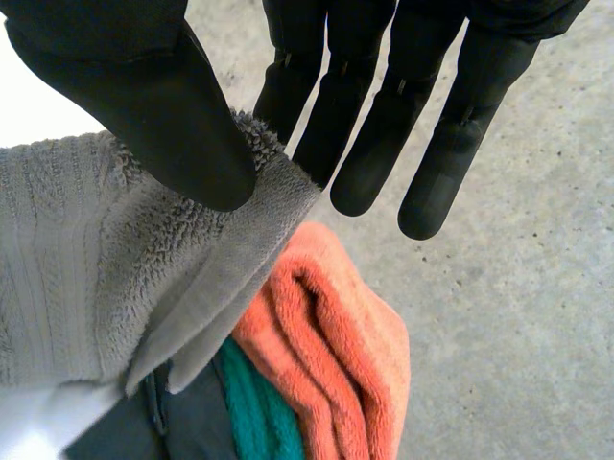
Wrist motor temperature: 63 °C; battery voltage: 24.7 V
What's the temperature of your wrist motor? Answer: My wrist motor is at 63 °C.
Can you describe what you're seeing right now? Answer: My black fingers are pinching a grey towel, with a coral towel and some green and dark fabric below it, over a speckled grey surface.
I'm trying to figure out how much farther back the spot at (484, 343) is than the orange towel at (326, 356). Any idea? Reply in plain English. Answer: The gap is 17.8 inches.
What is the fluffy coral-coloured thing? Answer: A folded towel
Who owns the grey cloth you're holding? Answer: I can't tell from the image.
The spot at (317, 408) and the spot at (473, 302): which of them is farther from the lens? Reply in plain English. Answer: It would be the spot at (473, 302).
Could you tell me how far apart the spot at (473, 302) and the orange towel at (326, 356) really are? Reply in plain English. Answer: I get 20.6 inches.
How far from the camera would you say the spot at (241, 29) is? Reply in plain English. Answer: Depth: 23.8 inches.
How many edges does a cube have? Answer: A cube has 12 edges.
